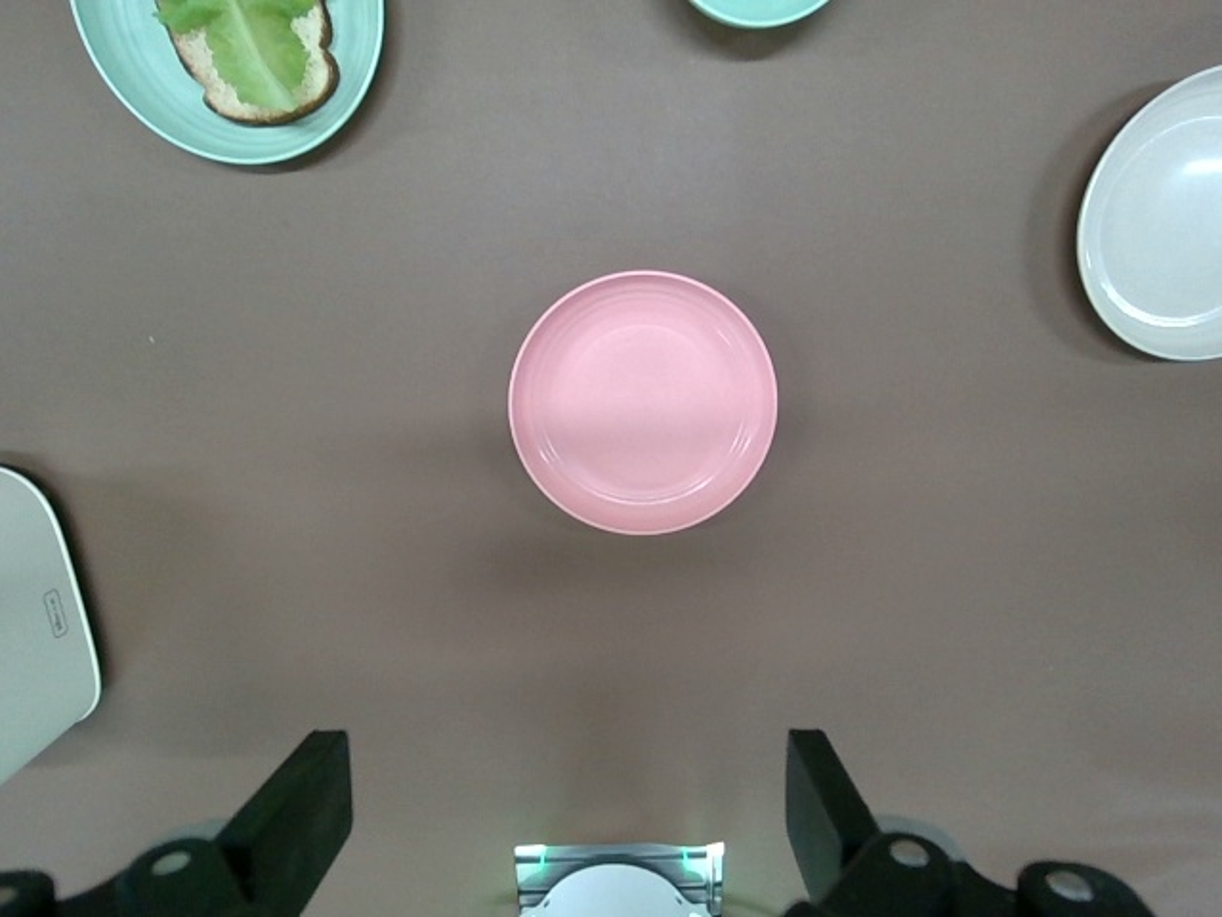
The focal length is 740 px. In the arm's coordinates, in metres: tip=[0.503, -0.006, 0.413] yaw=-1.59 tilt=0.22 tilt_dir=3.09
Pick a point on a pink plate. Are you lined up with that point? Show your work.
Pink plate: at (642, 386)
Spot straight below the gripper: (606, 382)
Offset right in the image ≈ 0.028 m
Offset up in the image ≈ -0.004 m
Image right, in the arm's axes = (cos(yaw), sin(yaw)) = (cos(-1.59), sin(-1.59)) = (-0.019, -1.000)
Image up, in the arm's axes = (-sin(yaw), cos(yaw)) = (1.000, -0.019)
Move = offset right · image right + offset up · image up = 0.028 · (-0.019, -1.000) + (-0.004) · (1.000, -0.019) = (-0.005, -0.028) m
Target = tip + move = (0.503, -0.006) + (-0.005, -0.028) = (0.498, -0.034) m
Distance to move = √((-0.005)² + (-0.028)²) = 0.028 m
Lined up (within 0.02 m)? 0.028 ≥ 0.02, so no
